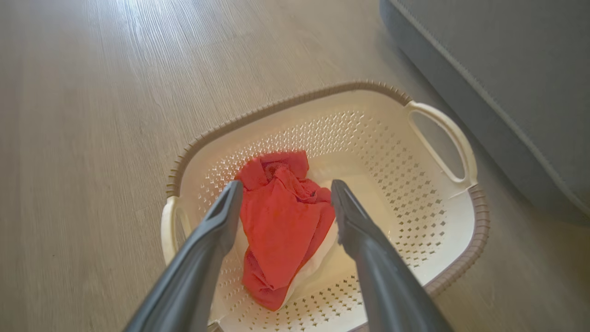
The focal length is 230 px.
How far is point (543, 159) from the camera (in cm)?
27.0
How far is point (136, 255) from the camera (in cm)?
32.8
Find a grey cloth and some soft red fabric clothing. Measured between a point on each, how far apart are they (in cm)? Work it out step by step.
Grey cloth: pixel (498, 52), depth ≈ 28.0 cm
Soft red fabric clothing: pixel (287, 216), depth ≈ 29.1 cm
Gap across the image ≈ 34.8 cm
Depth gap = 29.1 - 28.0 = 1.1 cm
Total distance = √(gap across the image² + depth gap²) = √(34.8² + 1.1²) = 34.8 cm
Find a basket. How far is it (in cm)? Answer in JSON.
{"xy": [347, 122], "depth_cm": 30.7}
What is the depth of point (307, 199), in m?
0.307
